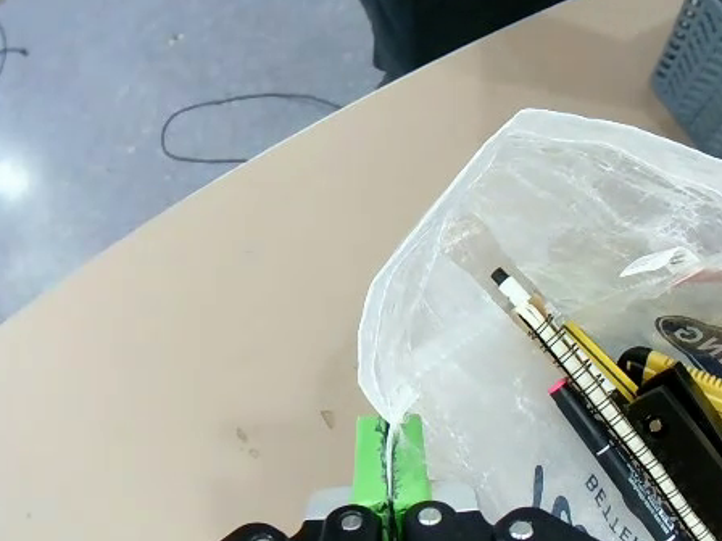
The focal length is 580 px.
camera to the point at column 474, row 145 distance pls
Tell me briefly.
Close to 41.0 cm.
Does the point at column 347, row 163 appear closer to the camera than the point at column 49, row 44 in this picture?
yes
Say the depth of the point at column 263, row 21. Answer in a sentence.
It's about 156.9 cm away.
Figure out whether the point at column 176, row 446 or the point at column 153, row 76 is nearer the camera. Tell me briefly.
The point at column 176, row 446, I think.
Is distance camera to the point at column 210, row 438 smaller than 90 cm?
yes
